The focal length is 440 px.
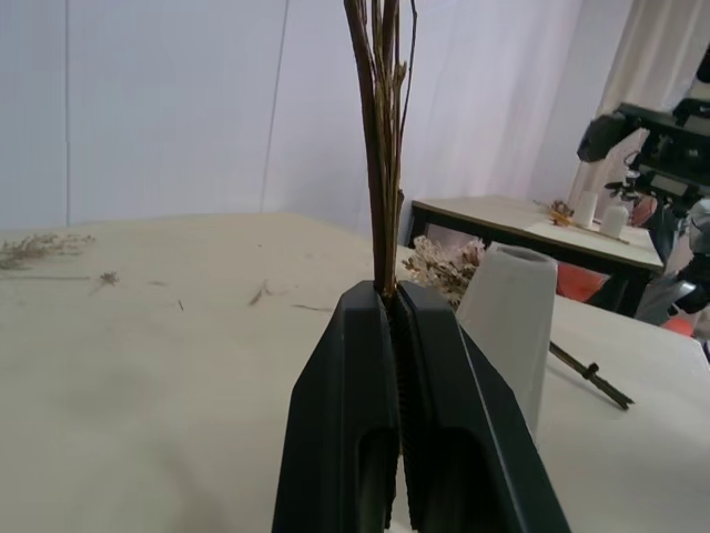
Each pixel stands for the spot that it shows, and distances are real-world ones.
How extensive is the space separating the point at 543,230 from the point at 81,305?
1187mm

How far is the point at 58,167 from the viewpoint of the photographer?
56.2cm

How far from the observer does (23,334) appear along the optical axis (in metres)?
0.328

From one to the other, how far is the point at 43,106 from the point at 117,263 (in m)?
0.232

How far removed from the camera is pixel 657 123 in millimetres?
249

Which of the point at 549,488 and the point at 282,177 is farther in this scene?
the point at 282,177

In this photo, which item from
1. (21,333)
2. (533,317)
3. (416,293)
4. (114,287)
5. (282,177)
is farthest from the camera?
(282,177)

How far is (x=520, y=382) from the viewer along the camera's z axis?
23.7cm

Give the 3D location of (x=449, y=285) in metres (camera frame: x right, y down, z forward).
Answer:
(0.109, 0.020, 0.504)

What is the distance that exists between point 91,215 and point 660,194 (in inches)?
25.87

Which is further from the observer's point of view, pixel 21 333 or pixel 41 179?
pixel 41 179

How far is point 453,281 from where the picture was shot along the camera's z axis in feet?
1.640

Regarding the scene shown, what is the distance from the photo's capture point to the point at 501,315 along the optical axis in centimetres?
23.9

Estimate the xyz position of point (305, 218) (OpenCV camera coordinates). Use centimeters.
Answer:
(-9.9, -10.2, 89.5)

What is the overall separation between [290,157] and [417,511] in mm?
868

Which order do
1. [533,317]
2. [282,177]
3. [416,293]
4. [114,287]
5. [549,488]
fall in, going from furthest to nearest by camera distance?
1. [282,177]
2. [114,287]
3. [533,317]
4. [416,293]
5. [549,488]

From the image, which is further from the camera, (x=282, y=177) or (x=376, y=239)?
(x=282, y=177)

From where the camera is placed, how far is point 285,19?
767 millimetres

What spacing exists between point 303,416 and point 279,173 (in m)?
0.852

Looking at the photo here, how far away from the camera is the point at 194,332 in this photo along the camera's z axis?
379 mm

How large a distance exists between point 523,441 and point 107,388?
302mm

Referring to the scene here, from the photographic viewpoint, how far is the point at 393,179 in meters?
0.088

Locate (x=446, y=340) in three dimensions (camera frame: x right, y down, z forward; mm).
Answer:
(15, 12, 72)
